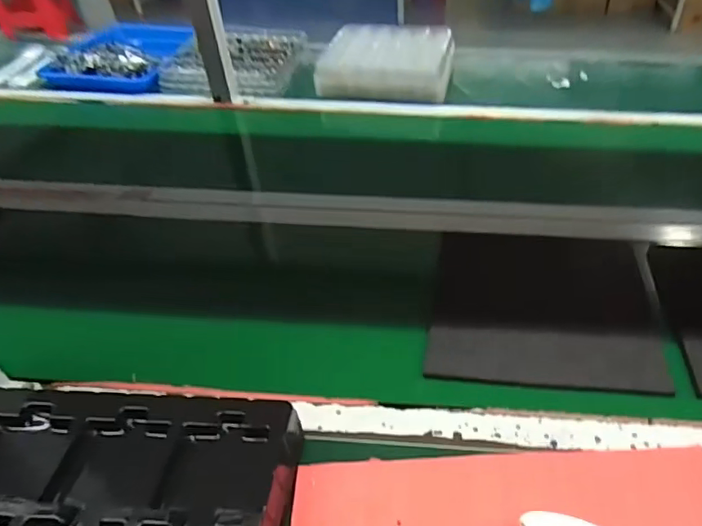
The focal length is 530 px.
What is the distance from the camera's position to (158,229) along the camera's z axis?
1.305 m

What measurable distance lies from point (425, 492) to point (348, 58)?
3.123ft

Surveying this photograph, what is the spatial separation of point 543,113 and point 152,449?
0.906 m

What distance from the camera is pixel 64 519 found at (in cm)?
42.6

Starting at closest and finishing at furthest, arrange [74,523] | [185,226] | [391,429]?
[74,523] → [391,429] → [185,226]

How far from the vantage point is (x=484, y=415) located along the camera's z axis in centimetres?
50.6

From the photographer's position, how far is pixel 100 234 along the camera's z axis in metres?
1.241

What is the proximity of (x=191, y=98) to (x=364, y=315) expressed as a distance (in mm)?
643

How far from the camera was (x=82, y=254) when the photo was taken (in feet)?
4.026

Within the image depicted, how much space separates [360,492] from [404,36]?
108.3 cm

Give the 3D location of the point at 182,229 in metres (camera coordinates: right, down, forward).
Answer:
(-0.390, -0.073, 1.328)

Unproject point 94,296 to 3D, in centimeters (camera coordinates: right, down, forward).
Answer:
(-56.5, 8.1, 126.6)

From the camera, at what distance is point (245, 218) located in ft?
4.026

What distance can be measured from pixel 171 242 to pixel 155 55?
0.404 metres

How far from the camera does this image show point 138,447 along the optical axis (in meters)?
0.481

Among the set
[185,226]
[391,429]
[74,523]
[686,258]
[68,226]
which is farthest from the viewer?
[185,226]

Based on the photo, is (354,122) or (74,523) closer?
(74,523)

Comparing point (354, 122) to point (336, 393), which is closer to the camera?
point (354, 122)

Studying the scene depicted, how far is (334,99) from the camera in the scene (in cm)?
113.2

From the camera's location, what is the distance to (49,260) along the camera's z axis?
3.860ft

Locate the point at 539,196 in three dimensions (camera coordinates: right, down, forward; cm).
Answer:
(51.1, -18.0, 140.2)

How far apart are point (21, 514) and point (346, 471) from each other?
0.821 ft
